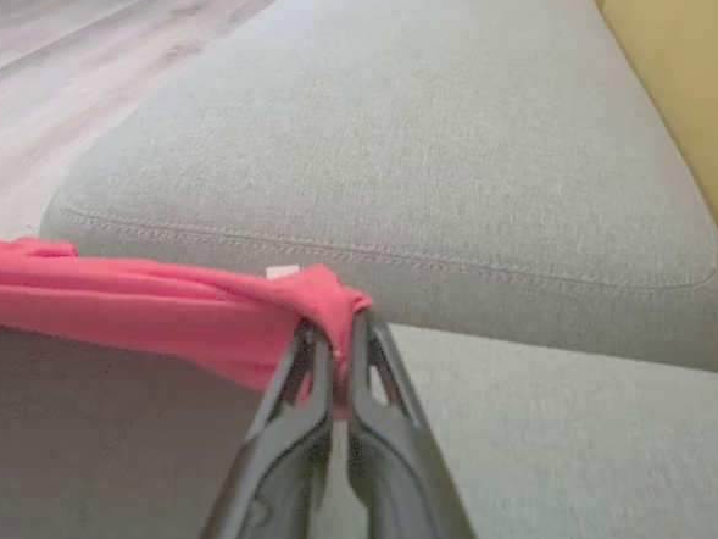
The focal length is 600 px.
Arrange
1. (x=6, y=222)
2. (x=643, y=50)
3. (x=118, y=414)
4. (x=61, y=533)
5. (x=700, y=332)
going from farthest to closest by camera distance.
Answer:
(x=6, y=222) > (x=643, y=50) > (x=700, y=332) > (x=118, y=414) > (x=61, y=533)

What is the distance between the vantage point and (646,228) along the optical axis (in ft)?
1.412

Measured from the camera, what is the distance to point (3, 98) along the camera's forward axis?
1506mm

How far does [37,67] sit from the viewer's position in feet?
5.570

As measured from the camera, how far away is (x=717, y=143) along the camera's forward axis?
0.554m

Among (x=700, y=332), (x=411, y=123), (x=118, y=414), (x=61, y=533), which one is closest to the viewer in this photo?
(x=61, y=533)

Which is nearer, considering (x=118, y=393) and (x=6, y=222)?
(x=118, y=393)

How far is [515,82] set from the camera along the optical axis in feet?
1.977

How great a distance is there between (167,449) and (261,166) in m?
0.286

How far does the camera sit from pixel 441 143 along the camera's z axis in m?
0.489

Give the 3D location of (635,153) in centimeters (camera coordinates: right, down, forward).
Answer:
(23.3, -9.8, 51.6)

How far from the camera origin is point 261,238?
0.429 m

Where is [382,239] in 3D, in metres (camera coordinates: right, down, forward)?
(0.016, -0.021, 0.421)

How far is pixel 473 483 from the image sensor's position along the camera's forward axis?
22.1 centimetres

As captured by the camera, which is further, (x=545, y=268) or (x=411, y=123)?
(x=411, y=123)

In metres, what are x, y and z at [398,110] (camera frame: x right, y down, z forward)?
(0.034, -0.140, 0.533)

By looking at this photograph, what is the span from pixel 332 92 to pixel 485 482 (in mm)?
425

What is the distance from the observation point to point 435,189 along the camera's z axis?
0.446 metres

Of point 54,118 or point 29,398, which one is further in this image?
point 54,118

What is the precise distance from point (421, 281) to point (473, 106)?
211 mm

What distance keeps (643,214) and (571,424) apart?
0.242 m

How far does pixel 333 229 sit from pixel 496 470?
0.775 ft

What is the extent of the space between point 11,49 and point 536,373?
2.088 m
